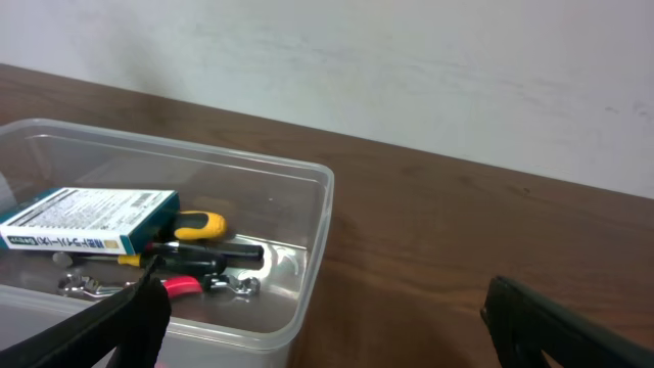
Prompt: Along the approach axis only, how far from the fingertips to the screwdriver @ (196, 224)?
A) 145 millimetres B) 206 millimetres C) 292 millimetres D) 414 millimetres
Response: B)

Prompt: would 120 millimetres of forward travel leave the gripper short of the container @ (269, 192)
A) Yes B) No
Response: A)

Prompt: What direction, left or right, puts the gripper in line with the screwdriver @ (196, 224)?
A) left B) right
Response: A)

Prompt: How far apart sideways are the gripper tips and the container, and in what direction?
A) right 56 millimetres B) left 56 millimetres
Response: B)

